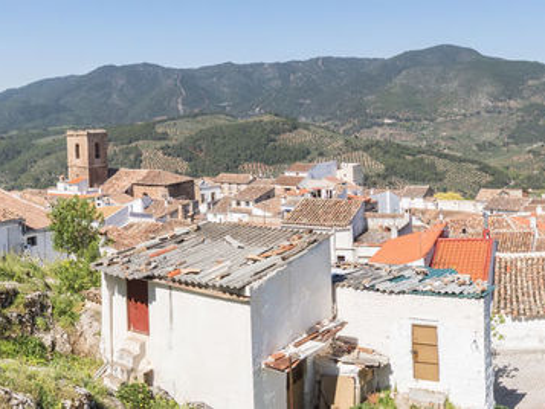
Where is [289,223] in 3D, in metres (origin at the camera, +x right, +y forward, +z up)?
(0.66, 30.04, -0.68)

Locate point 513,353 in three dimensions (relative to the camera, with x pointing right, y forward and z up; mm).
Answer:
(5911, 19683, -3694)

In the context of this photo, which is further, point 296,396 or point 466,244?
point 466,244

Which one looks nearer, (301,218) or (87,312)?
(87,312)

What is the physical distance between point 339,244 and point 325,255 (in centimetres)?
1720

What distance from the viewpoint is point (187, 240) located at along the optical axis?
1449 centimetres

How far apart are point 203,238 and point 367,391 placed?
3998mm

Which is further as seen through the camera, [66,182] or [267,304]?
[66,182]

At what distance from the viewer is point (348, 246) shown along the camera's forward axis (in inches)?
1173

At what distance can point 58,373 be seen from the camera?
1142cm

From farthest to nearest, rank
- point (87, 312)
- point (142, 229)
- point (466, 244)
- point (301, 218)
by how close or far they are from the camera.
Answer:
point (142, 229) > point (301, 218) > point (466, 244) > point (87, 312)

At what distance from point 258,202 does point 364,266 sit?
50.4m

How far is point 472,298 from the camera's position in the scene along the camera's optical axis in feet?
37.6

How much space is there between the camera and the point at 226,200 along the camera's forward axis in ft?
224

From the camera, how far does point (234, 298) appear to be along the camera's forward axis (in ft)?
36.8

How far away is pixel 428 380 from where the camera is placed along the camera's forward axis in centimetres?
1205

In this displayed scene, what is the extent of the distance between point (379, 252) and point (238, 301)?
13070 millimetres

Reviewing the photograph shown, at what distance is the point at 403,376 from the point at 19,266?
10.2 metres

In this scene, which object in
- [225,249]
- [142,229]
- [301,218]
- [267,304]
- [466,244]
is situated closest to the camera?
[267,304]

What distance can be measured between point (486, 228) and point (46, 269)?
69.0ft

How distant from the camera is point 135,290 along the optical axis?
13345mm

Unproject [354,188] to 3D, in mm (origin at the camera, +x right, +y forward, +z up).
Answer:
(7627, 76145, 1481)

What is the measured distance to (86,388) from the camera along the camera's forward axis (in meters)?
10.7
